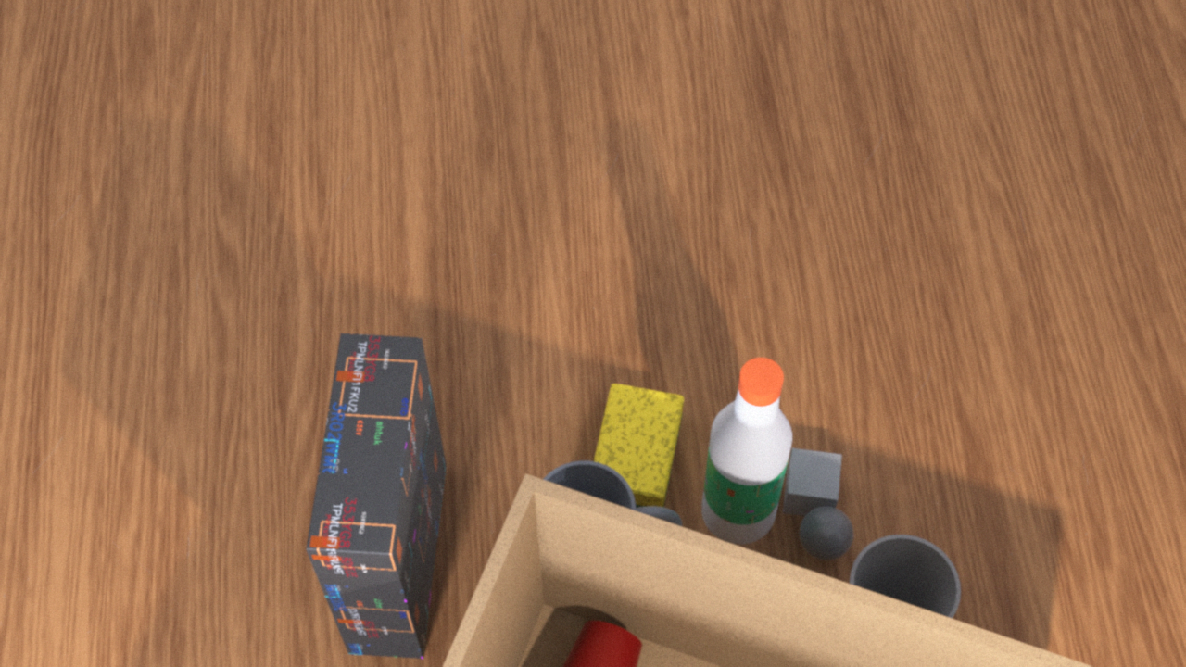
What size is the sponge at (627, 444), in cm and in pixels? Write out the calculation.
Actual size ≈ 6.1 cm
Edges: (599, 439), (673, 454)
Size in the image = sqrt((673 - 599)^2 + (454 - 439)^2) = 76 px
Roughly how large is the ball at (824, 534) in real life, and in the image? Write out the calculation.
Actual size ≈ 4.2 cm
Edges: (807, 552), (845, 514)
Size in the image = sqrt((845 - 807)^2 + (552 - 514)^2) = 54 px
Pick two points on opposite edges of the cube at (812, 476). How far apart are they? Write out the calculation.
Actual size ≈ 4.7 cm
Edges: (810, 510), (815, 451)
Size in the image = sqrt((815 - 810)^2 + (510 - 451)^2) = 59 px
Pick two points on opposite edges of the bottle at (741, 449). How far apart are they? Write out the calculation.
Actual size ≈ 5.8 cm
Edges: (709, 445), (788, 456)
Size in the image = sqrt((788 - 709)^2 + (456 - 445)^2) = 80 px
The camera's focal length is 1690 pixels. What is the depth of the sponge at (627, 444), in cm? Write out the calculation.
Distance from the camera = focal length * actual size / size in the image = 1690 * 6.1 / 76 = 135.6 cm
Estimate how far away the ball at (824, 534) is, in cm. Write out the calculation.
Distance from the camera = focal length * actual size / size in the image = 1690 * 4.2 / 54 = 131.4 cm
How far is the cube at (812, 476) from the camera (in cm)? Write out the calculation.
Distance from the camera = focal length * actual size / size in the image = 1690 * 4.7 / 59 = 134.6 cm
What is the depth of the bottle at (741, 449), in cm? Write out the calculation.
Distance from the camera = focal length * actual size / size in the image = 1690 * 5.8 / 80 = 122.5 cm
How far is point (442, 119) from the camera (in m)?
1.561
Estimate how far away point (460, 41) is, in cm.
160.6
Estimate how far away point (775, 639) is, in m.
1.209
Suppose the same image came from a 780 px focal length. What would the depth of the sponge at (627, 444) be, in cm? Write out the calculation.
Distance from the camera = focal length * actual size / size in the image = 780 * 6.1 / 76 = 62.6 cm
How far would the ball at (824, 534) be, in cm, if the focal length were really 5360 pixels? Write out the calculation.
Distance from the camera = focal length * actual size / size in the image = 5360 * 4.2 / 54 = 416.9 cm
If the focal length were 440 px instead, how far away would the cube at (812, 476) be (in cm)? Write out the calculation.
Distance from the camera = focal length * actual size / size in the image = 440 * 4.7 / 59 = 35.1 cm
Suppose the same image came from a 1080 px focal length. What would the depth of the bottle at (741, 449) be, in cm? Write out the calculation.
Distance from the camera = focal length * actual size / size in the image = 1080 * 5.8 / 80 = 78.3 cm
